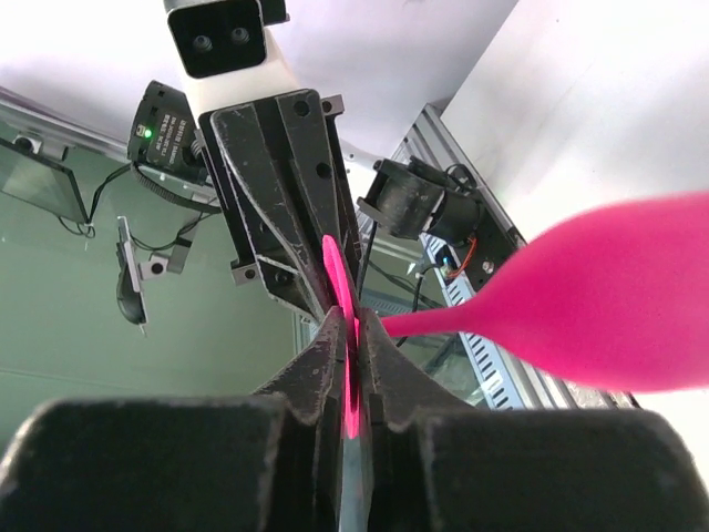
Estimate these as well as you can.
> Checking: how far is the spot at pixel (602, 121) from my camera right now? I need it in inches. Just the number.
17.0
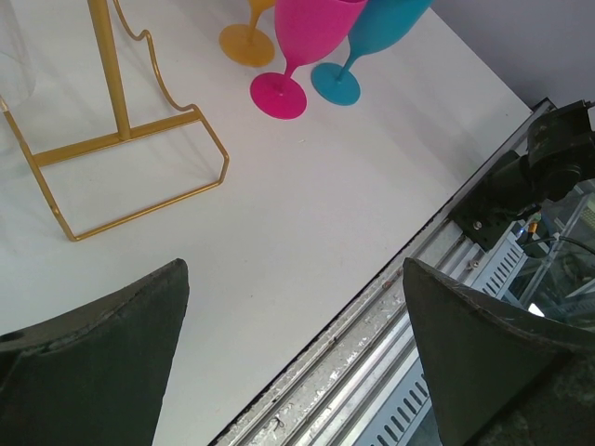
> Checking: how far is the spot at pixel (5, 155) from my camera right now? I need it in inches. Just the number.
12.7
